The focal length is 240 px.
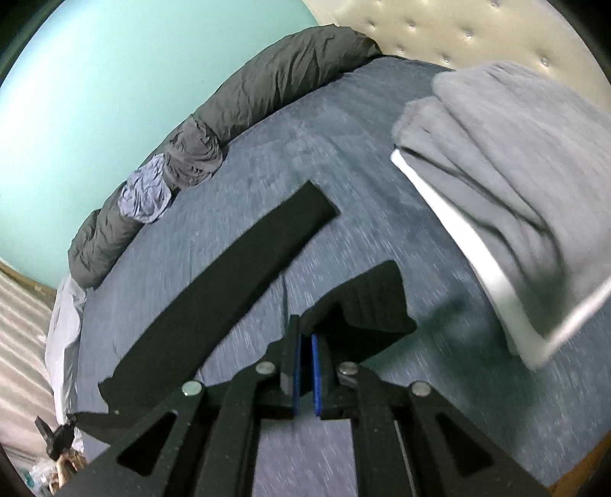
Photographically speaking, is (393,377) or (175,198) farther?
(175,198)

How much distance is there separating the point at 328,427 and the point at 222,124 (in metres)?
0.866

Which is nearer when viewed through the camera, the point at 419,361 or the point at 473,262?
the point at 473,262

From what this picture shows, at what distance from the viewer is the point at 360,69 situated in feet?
1.870

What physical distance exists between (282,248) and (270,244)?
3.0cm

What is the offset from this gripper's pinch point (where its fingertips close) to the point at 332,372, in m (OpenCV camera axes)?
(0.010, 0.006, -0.047)

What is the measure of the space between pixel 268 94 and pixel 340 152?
1.326ft

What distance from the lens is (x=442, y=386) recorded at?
20.7 cm

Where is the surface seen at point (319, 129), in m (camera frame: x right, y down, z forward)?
(0.038, -0.344, 0.542)

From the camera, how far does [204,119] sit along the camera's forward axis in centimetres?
66.4

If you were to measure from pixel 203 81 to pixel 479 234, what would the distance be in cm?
117.7

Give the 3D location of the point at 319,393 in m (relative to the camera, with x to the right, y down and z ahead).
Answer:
(0.005, 0.045, 0.072)

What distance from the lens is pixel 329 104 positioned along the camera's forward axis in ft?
1.878

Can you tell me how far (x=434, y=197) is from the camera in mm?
251

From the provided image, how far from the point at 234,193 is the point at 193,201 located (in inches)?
8.02

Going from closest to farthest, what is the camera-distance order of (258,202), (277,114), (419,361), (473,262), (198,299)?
(473,262), (419,361), (198,299), (258,202), (277,114)

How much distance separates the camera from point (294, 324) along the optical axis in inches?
4.42

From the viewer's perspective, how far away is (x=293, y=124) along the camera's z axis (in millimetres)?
609

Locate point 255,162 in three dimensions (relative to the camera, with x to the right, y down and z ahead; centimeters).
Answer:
(-14.0, -27.9, 61.3)

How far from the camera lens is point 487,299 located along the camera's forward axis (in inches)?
8.65

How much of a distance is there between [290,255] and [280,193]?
0.176 m

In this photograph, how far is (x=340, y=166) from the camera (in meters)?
0.448

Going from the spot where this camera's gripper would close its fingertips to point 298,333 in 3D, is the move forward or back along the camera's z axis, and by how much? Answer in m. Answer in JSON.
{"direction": "back", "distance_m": 0.024}

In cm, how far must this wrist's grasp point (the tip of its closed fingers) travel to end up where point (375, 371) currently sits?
18.4

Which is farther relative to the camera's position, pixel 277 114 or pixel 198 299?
pixel 277 114

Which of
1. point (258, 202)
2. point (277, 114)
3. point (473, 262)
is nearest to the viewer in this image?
point (473, 262)

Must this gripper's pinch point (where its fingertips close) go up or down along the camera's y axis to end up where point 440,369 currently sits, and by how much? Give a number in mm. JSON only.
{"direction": "down", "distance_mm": 90}
